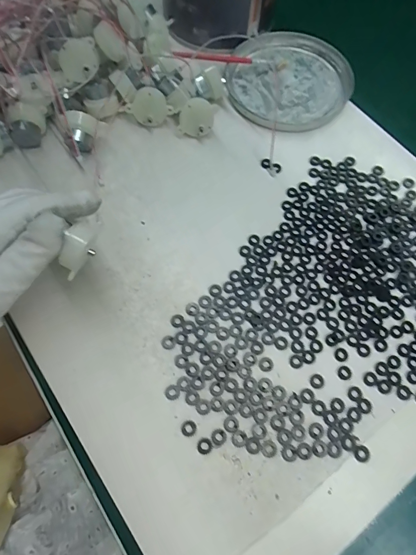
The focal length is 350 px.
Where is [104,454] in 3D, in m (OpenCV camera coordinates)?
(-0.069, 0.117, 0.230)

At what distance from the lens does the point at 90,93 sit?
1.106 ft

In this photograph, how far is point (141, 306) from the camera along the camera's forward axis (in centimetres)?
27.4

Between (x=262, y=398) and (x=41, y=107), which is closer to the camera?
(x=262, y=398)

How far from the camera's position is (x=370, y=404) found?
25.2cm

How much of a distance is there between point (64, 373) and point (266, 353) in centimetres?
14.8

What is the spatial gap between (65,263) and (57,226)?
2.8 centimetres

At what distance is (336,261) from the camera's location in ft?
0.97

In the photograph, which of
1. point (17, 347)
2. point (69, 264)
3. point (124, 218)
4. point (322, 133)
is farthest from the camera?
point (322, 133)

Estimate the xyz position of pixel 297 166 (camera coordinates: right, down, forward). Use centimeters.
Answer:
(8.5, -10.6, 33.1)

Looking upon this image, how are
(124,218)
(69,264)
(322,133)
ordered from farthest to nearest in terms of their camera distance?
(322,133), (124,218), (69,264)

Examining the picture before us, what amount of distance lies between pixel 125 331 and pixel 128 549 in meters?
0.14

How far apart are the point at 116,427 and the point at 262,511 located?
0.361 feet

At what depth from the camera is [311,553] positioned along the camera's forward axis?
21.8 cm

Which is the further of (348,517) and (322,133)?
(322,133)

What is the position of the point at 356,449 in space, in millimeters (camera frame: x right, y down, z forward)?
(103, 119, 240)

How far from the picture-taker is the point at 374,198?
0.32m

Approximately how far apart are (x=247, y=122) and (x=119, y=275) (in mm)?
199

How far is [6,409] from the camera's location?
37.4 cm

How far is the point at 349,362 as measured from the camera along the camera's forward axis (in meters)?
0.26

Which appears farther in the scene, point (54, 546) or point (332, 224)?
point (332, 224)

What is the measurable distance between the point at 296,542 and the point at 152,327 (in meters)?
0.17

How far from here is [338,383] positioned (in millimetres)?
257
